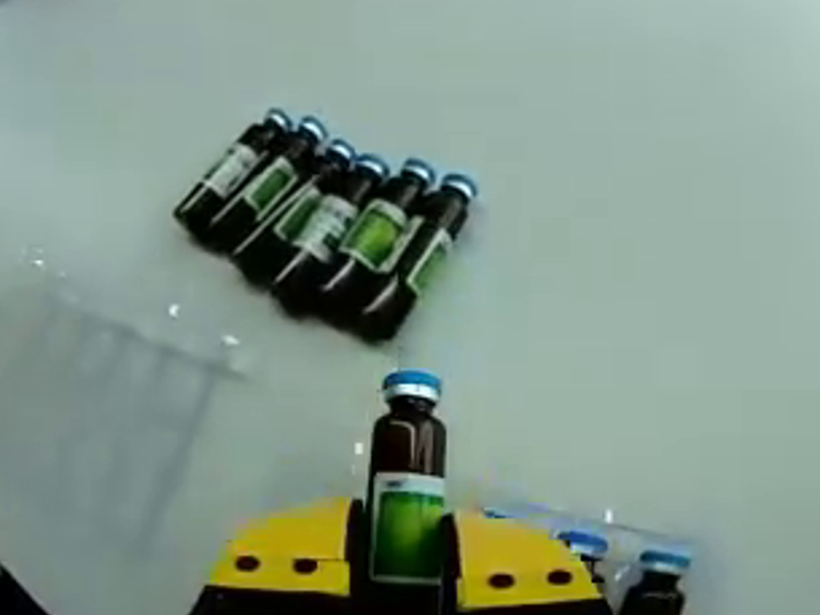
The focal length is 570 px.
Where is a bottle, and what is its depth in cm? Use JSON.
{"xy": [442, 216], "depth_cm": 20.7}
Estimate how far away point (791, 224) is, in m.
0.201
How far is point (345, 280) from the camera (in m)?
0.199
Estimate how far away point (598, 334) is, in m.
0.189
